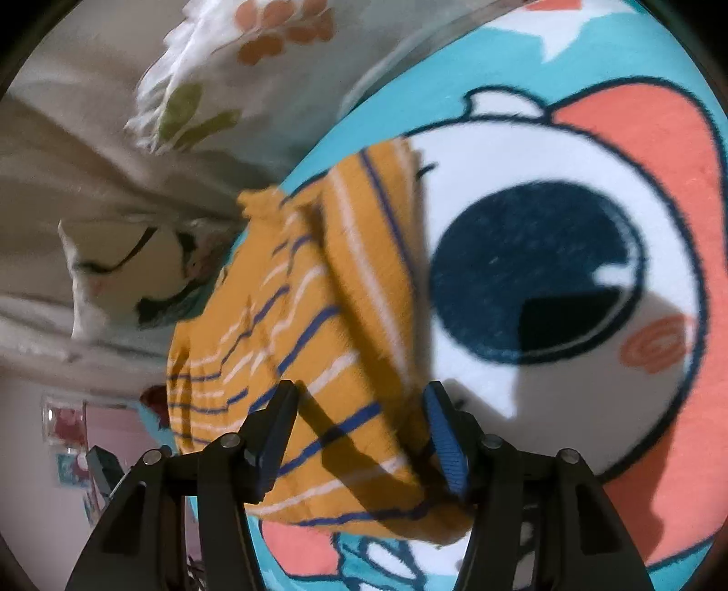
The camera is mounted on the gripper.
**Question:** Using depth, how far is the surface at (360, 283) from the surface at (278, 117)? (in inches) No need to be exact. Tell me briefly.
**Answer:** Around 8in.

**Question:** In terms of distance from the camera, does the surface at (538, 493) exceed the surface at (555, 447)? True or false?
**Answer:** false

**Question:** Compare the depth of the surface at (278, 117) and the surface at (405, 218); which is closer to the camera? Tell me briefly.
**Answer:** the surface at (405, 218)

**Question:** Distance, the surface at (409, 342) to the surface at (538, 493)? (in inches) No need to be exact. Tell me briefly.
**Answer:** It comes to 3in.

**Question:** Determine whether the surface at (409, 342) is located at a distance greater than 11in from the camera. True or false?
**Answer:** false

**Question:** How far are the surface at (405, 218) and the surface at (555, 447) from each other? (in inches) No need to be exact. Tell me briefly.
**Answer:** About 5in apart.

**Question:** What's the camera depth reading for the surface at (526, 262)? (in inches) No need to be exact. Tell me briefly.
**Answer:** Somewhere near 4in.

